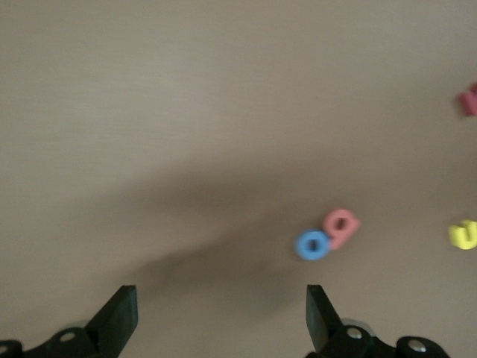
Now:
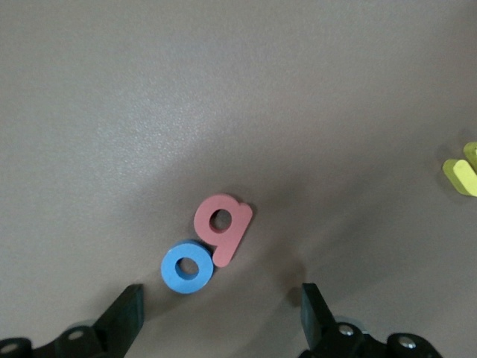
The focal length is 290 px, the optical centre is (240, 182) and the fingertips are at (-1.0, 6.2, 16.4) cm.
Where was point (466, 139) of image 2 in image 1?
[466, 218]
